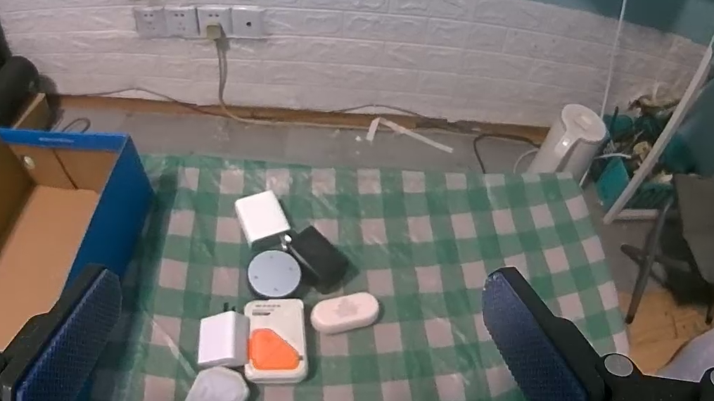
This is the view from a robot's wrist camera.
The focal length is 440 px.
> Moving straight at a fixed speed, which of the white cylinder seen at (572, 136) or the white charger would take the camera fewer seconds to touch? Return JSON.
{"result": "the white charger"}
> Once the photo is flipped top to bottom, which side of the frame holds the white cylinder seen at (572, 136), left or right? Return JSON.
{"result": "right"}
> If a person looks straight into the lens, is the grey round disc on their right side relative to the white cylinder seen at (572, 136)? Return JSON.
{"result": "yes"}
